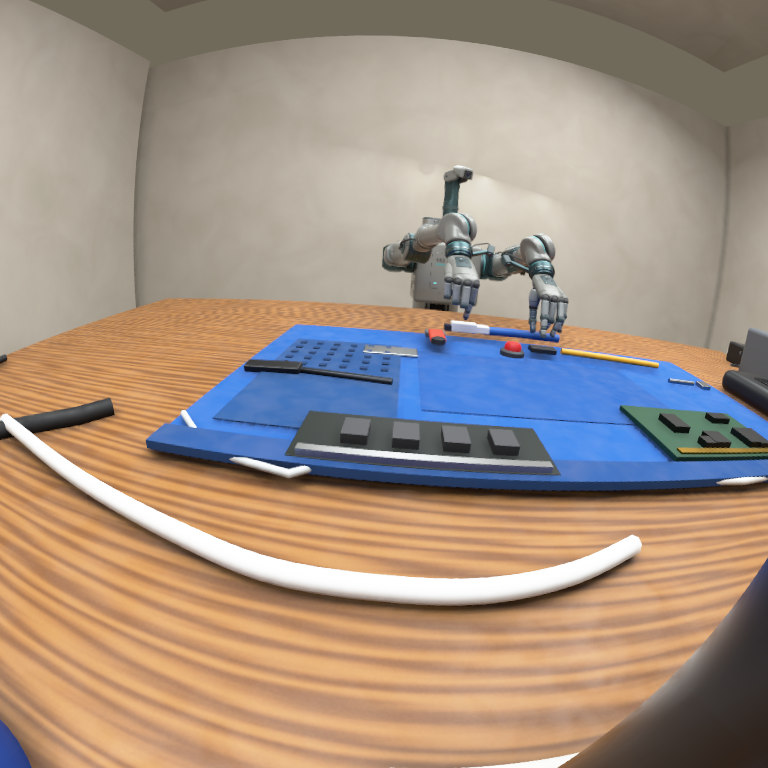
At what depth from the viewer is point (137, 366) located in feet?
1.951

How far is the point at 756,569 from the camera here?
20.5 centimetres

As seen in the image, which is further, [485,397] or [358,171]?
[358,171]

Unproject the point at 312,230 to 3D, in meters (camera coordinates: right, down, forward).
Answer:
(-0.450, -0.965, 2.282)

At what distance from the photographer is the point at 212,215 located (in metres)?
2.267

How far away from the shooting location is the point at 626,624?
0.189 metres

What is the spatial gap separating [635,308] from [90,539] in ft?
9.682

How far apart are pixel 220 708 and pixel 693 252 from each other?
3.277 meters

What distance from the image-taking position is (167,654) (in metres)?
0.158

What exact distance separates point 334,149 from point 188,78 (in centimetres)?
131.0

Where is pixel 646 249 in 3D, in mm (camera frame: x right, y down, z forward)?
(1817, -931, 2147)

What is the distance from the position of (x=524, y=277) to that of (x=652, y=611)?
2.373 metres

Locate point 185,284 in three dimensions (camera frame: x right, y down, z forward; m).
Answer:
(-1.406, -0.705, 2.441)

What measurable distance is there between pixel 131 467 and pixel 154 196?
108.51 inches

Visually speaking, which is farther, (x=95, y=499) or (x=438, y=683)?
(x=95, y=499)

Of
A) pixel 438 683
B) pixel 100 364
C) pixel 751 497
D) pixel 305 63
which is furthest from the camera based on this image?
pixel 305 63

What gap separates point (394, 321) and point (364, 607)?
0.904m

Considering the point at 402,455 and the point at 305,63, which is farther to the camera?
the point at 305,63

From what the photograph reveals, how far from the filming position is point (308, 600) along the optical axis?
216mm

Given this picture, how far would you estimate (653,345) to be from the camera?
1.135 metres

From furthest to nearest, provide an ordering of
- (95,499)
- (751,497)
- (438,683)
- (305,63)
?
(305,63), (751,497), (95,499), (438,683)

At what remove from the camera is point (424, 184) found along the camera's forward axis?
84.43 inches

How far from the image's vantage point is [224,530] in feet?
0.875
